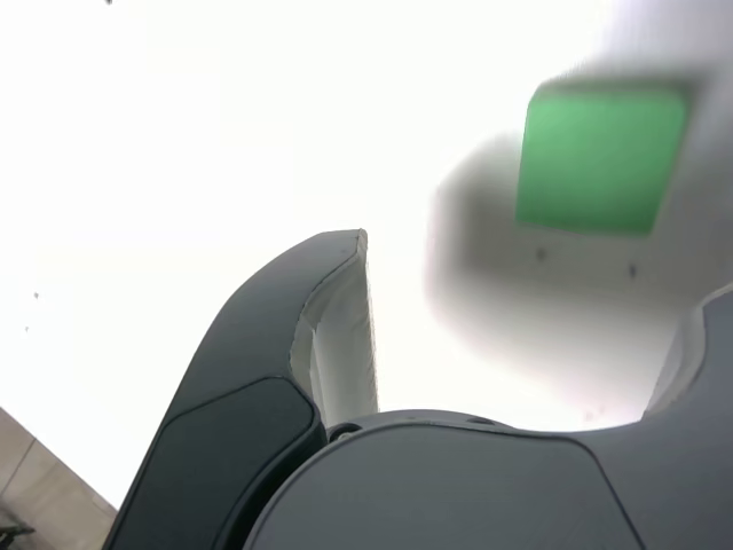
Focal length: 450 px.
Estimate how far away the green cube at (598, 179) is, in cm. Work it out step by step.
Physical size ~ 5.2 cm
Edges: (593, 233), (608, 92)
Apparent size = sqrt((608 - 593)**2 + (233 - 92)**2) = 142 px
Depth = focal length * physical size / apparent size = 450 * 5.2 / 142 = 16.5 cm
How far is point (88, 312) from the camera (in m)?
0.351
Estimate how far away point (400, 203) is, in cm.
20.4
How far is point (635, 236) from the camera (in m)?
0.172
